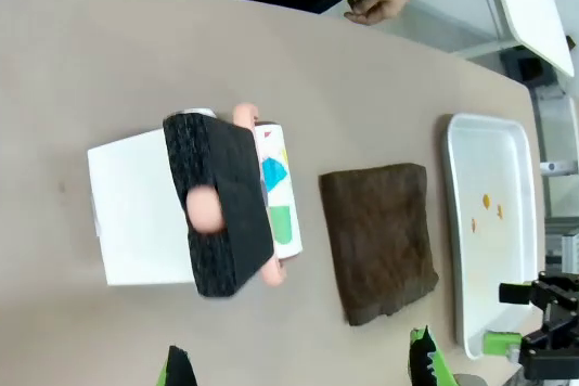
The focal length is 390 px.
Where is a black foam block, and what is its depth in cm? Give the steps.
Position in the image: (213, 152)
Opposite edges: (205, 116), (238, 290)
Size in the image = √((238 − 205)² + (290 − 116)²) = 177 px
True size ≈ 7.7 cm
Distance from the camera = focal length × true size / size in the image = 390 × 7.7 / 177 = 17.0 cm
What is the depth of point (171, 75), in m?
0.301
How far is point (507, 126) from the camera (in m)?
0.600
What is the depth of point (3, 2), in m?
0.215
